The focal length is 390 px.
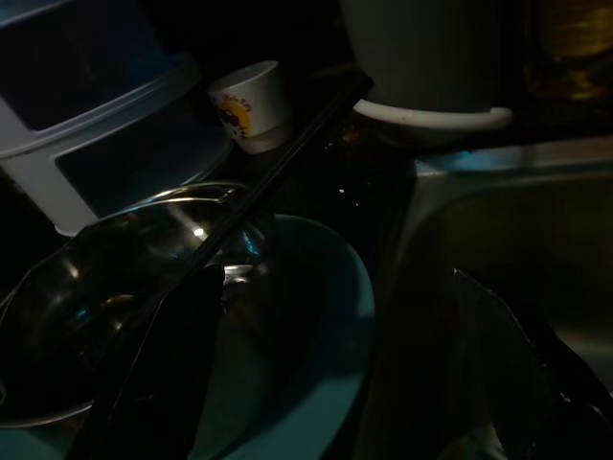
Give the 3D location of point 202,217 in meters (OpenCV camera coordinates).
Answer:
(-0.062, -0.004, 0.234)

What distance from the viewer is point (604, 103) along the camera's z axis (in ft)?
0.990

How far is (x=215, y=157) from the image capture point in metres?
0.430

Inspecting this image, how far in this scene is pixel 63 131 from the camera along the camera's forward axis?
1.123 ft

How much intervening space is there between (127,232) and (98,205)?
0.179m

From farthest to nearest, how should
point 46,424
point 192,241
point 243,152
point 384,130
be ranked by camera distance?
point 243,152
point 384,130
point 192,241
point 46,424

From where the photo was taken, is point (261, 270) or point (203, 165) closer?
point (261, 270)

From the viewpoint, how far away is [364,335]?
17.5 centimetres

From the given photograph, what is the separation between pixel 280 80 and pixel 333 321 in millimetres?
307

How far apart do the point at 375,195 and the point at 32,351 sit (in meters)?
0.236

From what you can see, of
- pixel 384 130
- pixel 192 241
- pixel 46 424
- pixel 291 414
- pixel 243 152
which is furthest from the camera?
pixel 243 152

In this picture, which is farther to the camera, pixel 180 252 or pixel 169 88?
pixel 169 88

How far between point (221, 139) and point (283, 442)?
1.228 feet

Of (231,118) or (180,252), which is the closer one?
(180,252)

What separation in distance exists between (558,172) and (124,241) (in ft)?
1.035

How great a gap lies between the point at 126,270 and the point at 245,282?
0.364 ft

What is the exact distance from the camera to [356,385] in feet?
0.520

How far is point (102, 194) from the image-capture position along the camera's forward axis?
0.391m

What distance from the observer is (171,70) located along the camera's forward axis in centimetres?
38.1

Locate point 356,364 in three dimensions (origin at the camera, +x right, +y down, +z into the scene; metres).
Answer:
(0.022, 0.061, 0.166)

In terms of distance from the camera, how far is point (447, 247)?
0.313 metres

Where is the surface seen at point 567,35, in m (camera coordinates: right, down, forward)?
(0.208, -0.149, 0.306)

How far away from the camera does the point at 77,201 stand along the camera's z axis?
0.373m
